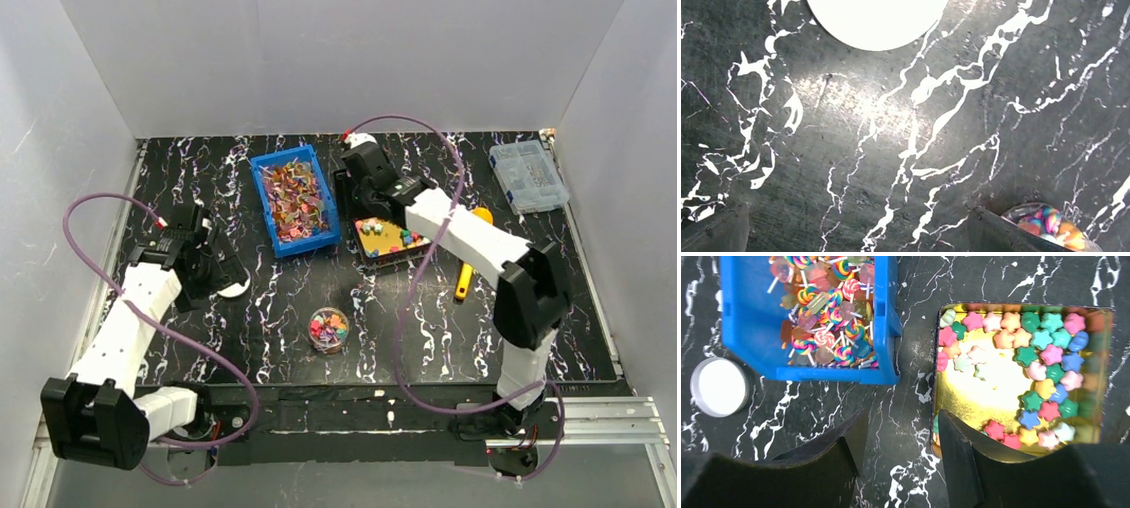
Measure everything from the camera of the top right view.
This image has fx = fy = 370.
Q1. Should the hand be moved left or right to match up with the white lid at pixel (x=879, y=2)?
A1. Right.

Q2. How far must the jaws travel forward to reach the level of the white lid at pixel (x=879, y=2)?
A2. 13.0 centimeters.

